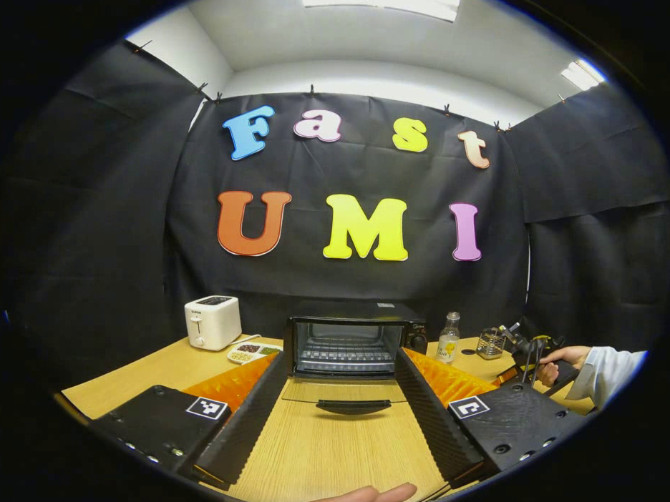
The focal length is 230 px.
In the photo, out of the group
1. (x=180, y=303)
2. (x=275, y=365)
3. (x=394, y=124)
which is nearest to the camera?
(x=275, y=365)

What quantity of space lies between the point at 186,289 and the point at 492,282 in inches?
52.57

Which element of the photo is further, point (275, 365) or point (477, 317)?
point (477, 317)

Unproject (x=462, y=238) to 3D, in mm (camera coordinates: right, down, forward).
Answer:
(536, -63, 856)

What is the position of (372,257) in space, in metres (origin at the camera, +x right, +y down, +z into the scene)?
(0.142, 0.026, 0.857)

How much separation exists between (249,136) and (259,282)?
731 mm

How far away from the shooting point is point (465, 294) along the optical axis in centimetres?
83.8

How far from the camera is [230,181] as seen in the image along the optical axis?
85.8 centimetres

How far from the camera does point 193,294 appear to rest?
814mm

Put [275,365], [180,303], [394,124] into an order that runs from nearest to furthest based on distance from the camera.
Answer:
[275,365]
[180,303]
[394,124]

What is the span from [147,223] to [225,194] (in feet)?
1.17

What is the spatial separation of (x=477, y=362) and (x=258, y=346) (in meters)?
0.67

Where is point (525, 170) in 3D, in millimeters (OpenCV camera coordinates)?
(1008, -501, 831)

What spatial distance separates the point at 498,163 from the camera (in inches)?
35.29

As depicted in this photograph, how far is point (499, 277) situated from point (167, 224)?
1481 millimetres

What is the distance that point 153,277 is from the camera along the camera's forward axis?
0.68m

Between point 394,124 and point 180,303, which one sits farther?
point 394,124

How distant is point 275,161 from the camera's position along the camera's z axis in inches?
34.74

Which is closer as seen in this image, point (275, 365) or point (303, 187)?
point (275, 365)

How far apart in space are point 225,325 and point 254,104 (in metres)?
1.12

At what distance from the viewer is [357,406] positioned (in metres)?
0.30

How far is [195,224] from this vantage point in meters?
0.80

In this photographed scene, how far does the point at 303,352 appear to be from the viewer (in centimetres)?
55.1
